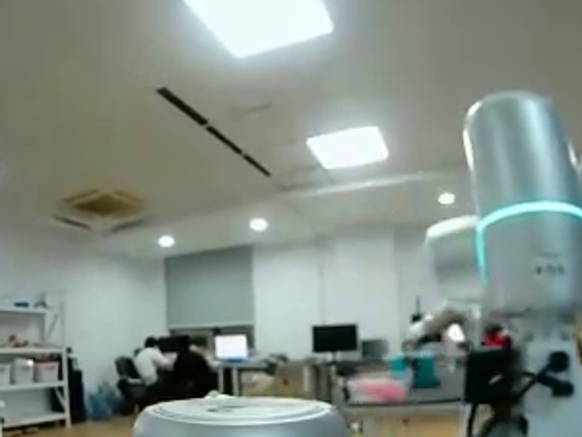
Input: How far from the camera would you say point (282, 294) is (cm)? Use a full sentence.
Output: From where the picture was taken, point (282, 294) is about 556.3 cm away.
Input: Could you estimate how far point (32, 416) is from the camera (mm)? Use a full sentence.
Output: Point (32, 416) appears at a camera distance of 3661 mm.
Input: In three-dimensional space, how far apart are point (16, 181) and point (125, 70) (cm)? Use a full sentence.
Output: The 3D distance between point (16, 181) and point (125, 70) comes to 204.6 cm.
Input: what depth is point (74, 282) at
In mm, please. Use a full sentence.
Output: Point (74, 282) lies at roughly 5011 mm from the camera.
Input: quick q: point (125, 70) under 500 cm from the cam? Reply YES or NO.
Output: YES
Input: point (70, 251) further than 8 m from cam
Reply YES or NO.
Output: NO
